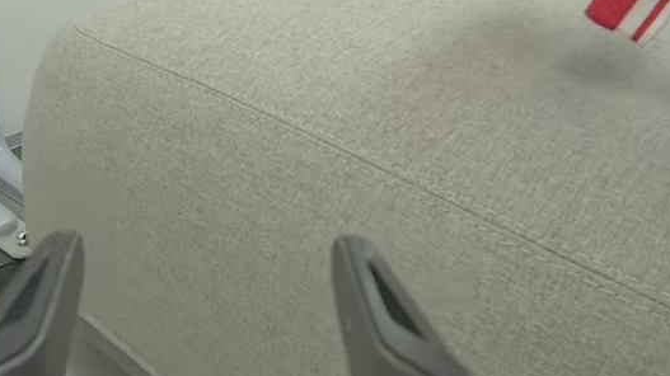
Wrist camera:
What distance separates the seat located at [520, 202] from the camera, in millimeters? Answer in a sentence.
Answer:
The seat located at [520, 202] is at a depth of 295 millimetres.
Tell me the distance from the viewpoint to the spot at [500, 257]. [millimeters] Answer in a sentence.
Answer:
The spot at [500, 257] lies at roughly 284 millimetres from the camera.
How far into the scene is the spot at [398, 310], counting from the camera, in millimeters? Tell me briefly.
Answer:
The spot at [398, 310] is at a depth of 93 millimetres.
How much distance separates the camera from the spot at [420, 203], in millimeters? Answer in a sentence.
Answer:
The photo places the spot at [420, 203] at a depth of 301 millimetres.
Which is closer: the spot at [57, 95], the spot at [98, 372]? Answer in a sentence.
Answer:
Between the spot at [57, 95] and the spot at [98, 372], the lens is nearest to the spot at [57, 95].
